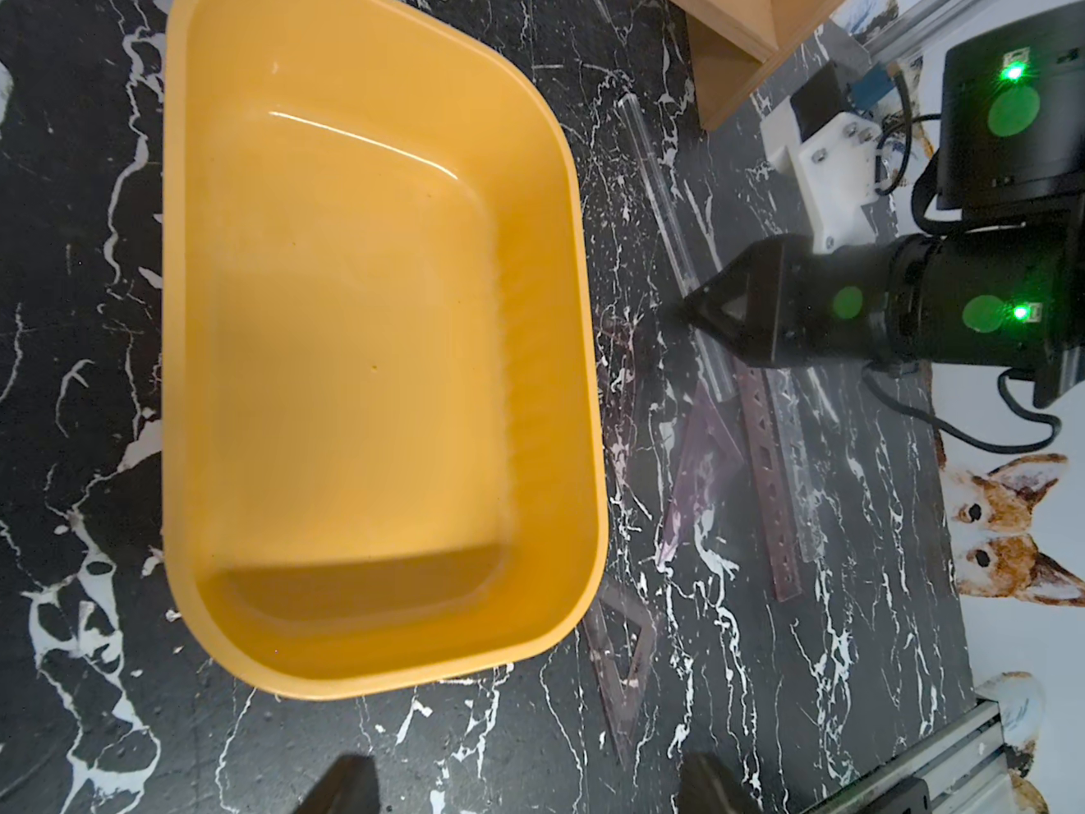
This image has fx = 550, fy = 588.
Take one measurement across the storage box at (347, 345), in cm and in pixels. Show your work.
True span ≈ 16.2 cm
Edge pixels: (163, 345), (593, 345)
Apparent span = 593 - 163 = 430 px
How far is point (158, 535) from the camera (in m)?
0.206
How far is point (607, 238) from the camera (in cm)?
36.0
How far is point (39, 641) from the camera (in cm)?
18.4
